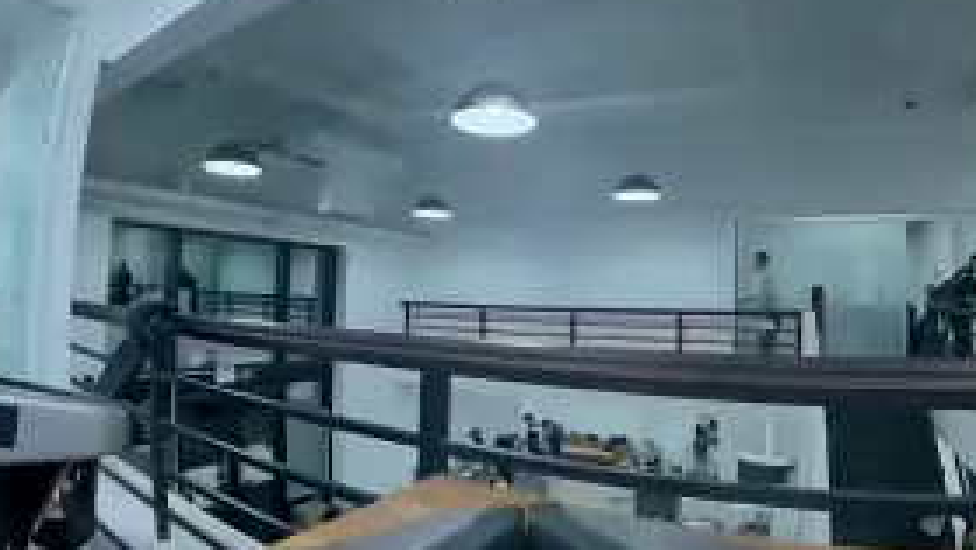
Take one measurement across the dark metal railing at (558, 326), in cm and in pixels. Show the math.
Real size ≈ 516.9 cm
Edge pixels: (406, 321), (798, 334)
Size in the image = √((798 - 406)² + (334 - 321)²) = 392 px
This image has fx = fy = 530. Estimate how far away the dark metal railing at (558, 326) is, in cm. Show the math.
Distance = focal length · real size / size in the image = 530 · 516.9 / 392 = 698.9 cm
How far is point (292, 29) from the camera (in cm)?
428.0
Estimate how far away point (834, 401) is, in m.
0.75
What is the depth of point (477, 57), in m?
4.87
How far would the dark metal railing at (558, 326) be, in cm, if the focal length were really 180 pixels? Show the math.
Distance = focal length · real size / size in the image = 180 · 516.9 / 392 = 237.4 cm
